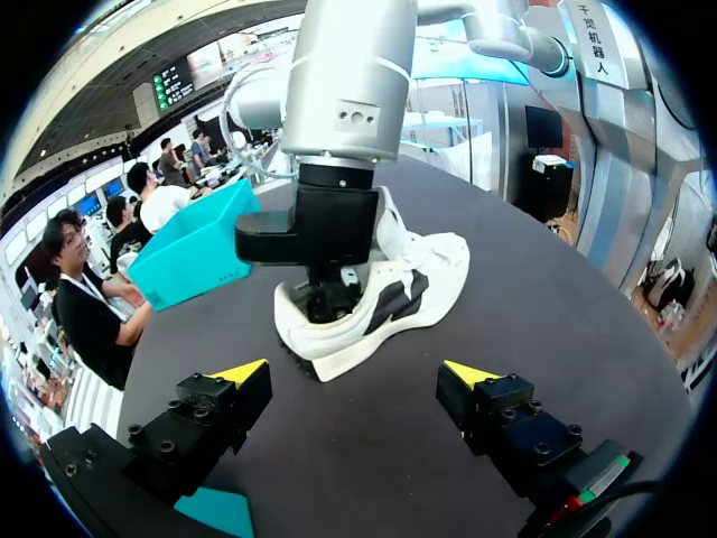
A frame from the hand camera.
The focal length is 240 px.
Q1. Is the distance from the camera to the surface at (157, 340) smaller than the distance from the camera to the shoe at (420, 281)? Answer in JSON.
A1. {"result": false}

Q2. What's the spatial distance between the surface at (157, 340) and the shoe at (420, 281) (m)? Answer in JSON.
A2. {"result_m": 0.532}

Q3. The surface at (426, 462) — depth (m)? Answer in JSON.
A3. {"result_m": 0.168}

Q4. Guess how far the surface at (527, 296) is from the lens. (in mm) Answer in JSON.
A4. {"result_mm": 287}

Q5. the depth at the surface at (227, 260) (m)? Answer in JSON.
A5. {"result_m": 0.432}

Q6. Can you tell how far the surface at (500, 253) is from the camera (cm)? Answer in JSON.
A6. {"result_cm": 36.8}

